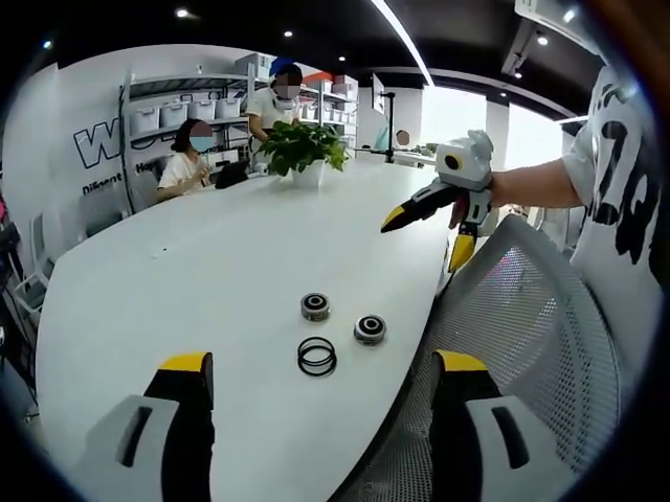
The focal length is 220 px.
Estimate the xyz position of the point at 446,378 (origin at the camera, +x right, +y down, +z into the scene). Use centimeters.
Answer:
(5.0, 5.4, 7.7)

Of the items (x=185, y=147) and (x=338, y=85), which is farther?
(x=338, y=85)

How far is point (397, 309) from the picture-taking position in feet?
1.07

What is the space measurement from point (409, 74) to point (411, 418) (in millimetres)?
5829

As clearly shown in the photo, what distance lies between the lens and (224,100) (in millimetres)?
1715

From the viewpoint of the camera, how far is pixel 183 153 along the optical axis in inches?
41.58

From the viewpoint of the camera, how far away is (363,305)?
13.03 inches

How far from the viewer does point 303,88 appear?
8.749 feet

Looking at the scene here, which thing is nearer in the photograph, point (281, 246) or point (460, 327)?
point (460, 327)

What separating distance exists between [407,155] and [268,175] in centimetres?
237.2

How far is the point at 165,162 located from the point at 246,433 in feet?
8.09

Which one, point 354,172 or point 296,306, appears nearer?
point 296,306

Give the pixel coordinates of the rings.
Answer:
[317,355]

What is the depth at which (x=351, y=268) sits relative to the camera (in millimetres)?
417

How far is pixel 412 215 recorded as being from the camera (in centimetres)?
32.1

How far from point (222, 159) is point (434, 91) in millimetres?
4791

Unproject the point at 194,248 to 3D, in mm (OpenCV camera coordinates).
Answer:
(-340, -16, 470)

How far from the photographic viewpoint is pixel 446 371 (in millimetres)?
80

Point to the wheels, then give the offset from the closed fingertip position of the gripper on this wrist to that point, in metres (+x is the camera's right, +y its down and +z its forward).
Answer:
(315,304), offset (-0.027, 0.011, 0.186)
